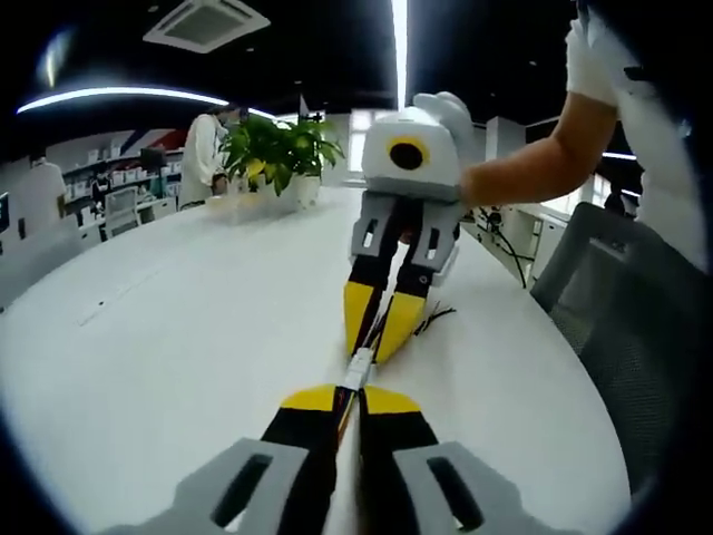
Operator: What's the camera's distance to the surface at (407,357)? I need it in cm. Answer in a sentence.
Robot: The camera depth at the surface at (407,357) is 17.7 cm.
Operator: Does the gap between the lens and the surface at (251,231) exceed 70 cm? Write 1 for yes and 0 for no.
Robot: 0
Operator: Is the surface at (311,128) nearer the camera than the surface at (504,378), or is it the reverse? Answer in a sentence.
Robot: Of the surface at (311,128) and the surface at (504,378), the lower depth value goes to the surface at (504,378).
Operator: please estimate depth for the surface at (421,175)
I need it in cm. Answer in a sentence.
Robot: The distance from the camera to the surface at (421,175) is 14.8 cm.
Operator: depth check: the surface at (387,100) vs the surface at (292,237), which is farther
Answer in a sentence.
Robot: Given the surface at (387,100) and the surface at (292,237), the farther one from the lens is the surface at (387,100).
